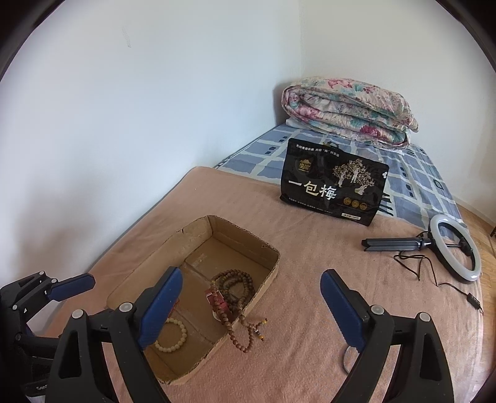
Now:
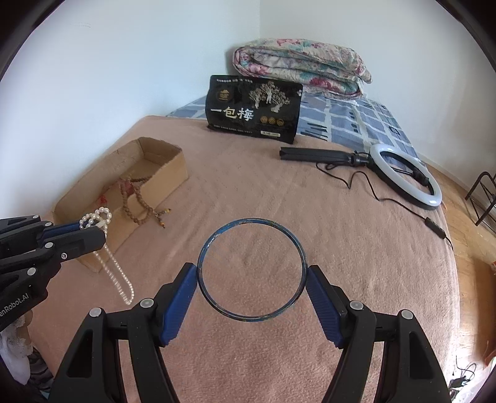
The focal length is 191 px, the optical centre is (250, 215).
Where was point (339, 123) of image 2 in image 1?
[397, 186]
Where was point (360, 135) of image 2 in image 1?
[416, 202]
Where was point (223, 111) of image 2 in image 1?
[304, 185]
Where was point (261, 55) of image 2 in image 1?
[312, 97]
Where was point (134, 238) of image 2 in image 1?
[227, 351]
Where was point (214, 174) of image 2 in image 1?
[305, 273]
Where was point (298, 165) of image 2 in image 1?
[379, 256]
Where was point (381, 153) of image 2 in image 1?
[438, 227]
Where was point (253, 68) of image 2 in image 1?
[303, 110]
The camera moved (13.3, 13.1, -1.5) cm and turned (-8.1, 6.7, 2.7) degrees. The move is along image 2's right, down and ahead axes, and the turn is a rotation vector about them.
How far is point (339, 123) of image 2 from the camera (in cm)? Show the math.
Same point in image 1: (397, 186)
Lens distortion: too large to triangulate
Depth ≈ 58.7 cm
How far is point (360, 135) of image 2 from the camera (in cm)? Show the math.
Same point in image 1: (416, 202)
Lens distortion: too large to triangulate
Depth ≈ 53.7 cm
